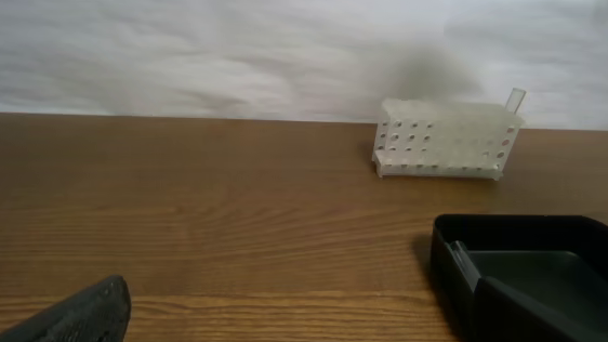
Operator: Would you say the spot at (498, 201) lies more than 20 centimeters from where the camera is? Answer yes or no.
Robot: yes
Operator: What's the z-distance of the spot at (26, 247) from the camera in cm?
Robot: approximately 33.1 centimeters
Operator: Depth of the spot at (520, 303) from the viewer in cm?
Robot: approximately 7.9 centimeters
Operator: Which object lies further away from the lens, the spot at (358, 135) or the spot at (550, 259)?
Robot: the spot at (358, 135)
